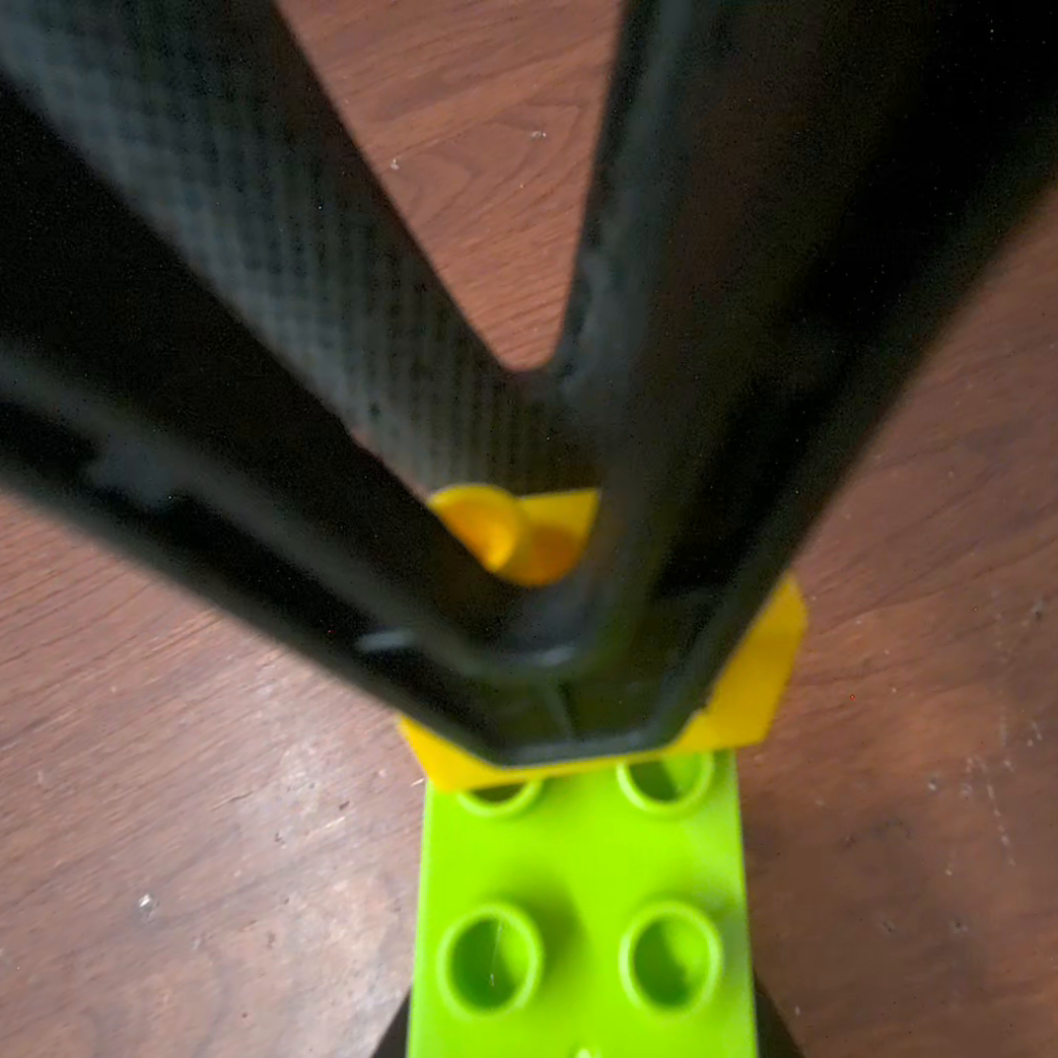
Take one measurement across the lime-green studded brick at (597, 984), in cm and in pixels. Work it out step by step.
True span ≈ 3.3 cm
Endpoints: (413, 984), (751, 984)
Apparent span = 751 - 413 = 338 px
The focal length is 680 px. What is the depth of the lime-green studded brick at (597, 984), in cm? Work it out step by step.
Distance = focal length * true span / apparent span = 680 * 3.3 / 338 = 6.6 cm
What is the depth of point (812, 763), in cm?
12.5
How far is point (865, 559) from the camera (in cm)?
13.6
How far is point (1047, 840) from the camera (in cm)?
11.6
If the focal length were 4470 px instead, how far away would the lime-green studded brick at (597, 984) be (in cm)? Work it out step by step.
Distance = focal length * true span / apparent span = 4470 * 3.3 / 338 = 43.6 cm
